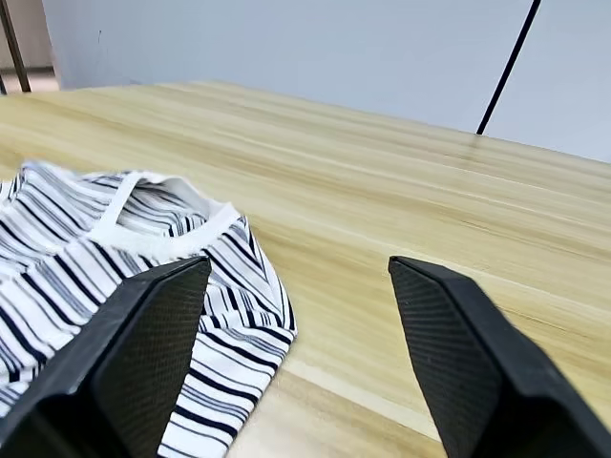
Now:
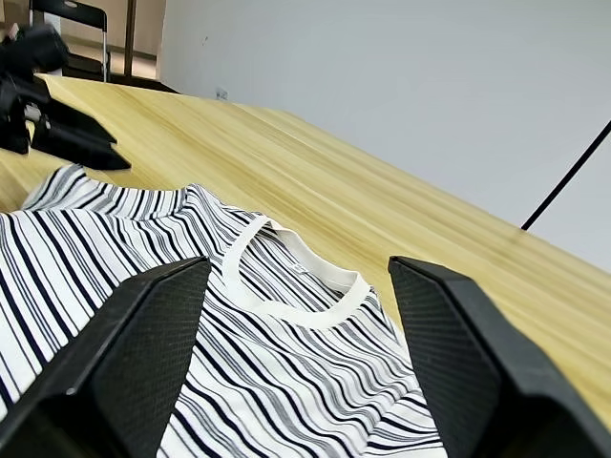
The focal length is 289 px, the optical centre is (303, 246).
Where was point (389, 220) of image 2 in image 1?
[356, 155]
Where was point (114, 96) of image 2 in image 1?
[20, 105]
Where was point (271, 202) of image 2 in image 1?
[234, 165]
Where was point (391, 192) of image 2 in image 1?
[348, 130]
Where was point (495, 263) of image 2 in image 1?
[465, 167]
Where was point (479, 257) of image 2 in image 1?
[449, 166]
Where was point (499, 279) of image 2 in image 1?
[474, 179]
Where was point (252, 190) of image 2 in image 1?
[209, 159]
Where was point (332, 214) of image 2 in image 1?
[299, 162]
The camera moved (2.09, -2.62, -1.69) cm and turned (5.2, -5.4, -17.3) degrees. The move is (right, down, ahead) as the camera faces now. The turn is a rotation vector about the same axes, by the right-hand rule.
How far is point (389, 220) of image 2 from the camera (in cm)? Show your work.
In image 1: (356, 155)
Lens distortion: small
Corrected for the turn = (356, 155) rotated by (-5.2, 5.4, 17.3) degrees = (404, 205)
Disparity in x = 404 - 389 = 15 px
Pixels from centre = 404 - 303 = 101 px
Depth = (focal length · move right - pixels from centre · move ahead) / disparity = (289 · 2.09 - 101 · (-1.69)) / 15 = (604.01 - (-170.69)) / 15 = 774.7 / 15 = 51.6 cm
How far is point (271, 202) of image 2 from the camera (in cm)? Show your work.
In image 1: (234, 165)
Lens distortion: small
Corrected for the turn = (234, 165) rotated by (-5.2, 5.4, 17.3) degrees = (285, 181)
Disparity in y = 181 - 202 = -21 px
Pixels from centre = 181 - 246 = -65 px
Depth = (focal length · move down - pixels from centre · move ahead) / disparity = (289 · (-2.62) - (-65) · (-1.69)) / (-21) = (-757.18 - 109.85) / (-21) = -867.03 / (-21) = 41.3 cm
